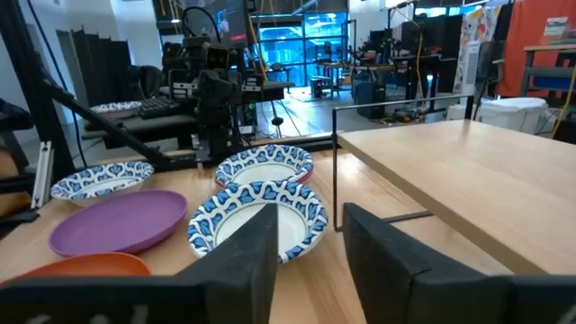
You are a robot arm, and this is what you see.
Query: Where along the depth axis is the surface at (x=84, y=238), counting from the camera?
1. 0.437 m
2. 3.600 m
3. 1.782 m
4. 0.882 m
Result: 1
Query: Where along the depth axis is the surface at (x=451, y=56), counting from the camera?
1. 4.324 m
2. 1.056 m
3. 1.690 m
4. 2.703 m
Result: 1
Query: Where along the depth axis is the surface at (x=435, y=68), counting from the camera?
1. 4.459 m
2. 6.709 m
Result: 1
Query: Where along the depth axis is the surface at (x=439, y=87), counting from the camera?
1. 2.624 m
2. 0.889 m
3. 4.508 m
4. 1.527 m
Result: 3
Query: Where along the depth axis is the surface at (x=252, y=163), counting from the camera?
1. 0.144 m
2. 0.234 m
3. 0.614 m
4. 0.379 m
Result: 3
